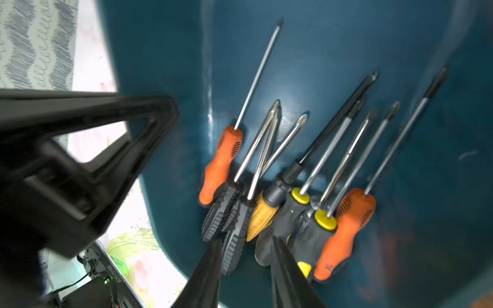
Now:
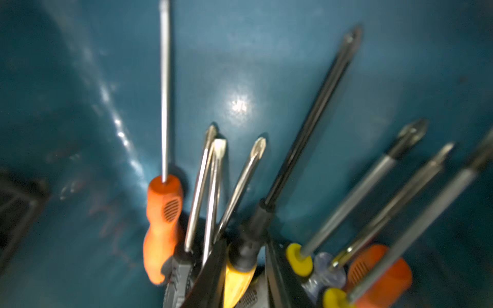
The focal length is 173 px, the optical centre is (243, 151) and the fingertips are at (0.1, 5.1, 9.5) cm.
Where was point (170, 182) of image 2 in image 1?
[238, 131]
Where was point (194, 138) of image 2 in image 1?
[258, 110]
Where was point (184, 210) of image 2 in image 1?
[238, 158]
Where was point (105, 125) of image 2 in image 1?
[204, 89]
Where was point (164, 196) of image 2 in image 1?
[236, 137]
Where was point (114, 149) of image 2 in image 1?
[203, 106]
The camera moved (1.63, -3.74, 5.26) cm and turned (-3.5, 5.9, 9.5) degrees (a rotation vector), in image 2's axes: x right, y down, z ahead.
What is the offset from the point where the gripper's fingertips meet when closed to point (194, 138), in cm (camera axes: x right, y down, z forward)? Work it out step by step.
Match in image 1: (258, 110)
Lens distortion: small, but non-square pixels can throw off triangulation
Depth ≈ 8.3 cm
Right of the camera = (x - centre x) · depth / focal length = (194 - 243) · 8.3 / 173 = -2.4 cm
Down from the camera = (y - centre y) · depth / focal length = (138 - 151) · 8.3 / 173 = -0.6 cm
Offset = (right, down, depth) - fingertips = (-2.4, -0.6, 8.3) - (0.1, 5.1, 9.5) = (-2.5, -5.7, -1.2) cm
Between the fingers? no
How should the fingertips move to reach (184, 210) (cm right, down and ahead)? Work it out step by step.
Match in image 1: (238, 158)
Lens distortion: small
Without the rotation = (238, 158) rotated by (3.5, -5.9, -9.5) degrees = (221, 150)
Disparity in y = 150 - 210 = -60 px
Pixels from centre = 150 - 151 = -1 px
Depth = (focal length · move down - pixels from centre · move ahead) / disparity = (173 · (-3.74) - (-1) · 5.26) / (-60) = (-647.02 - (-5.26)) / (-60) = -641.76 / (-60) = 10.7 cm
Right of the camera ≈ -3.7 cm
Down from the camera ≈ 3.4 cm
Offset = (right, down, depth) - fingertips = (-3.7, 3.4, 10.7) - (0.1, 5.1, 9.5) = (-3.8, -1.7, 1.2) cm
Between the fingers? no
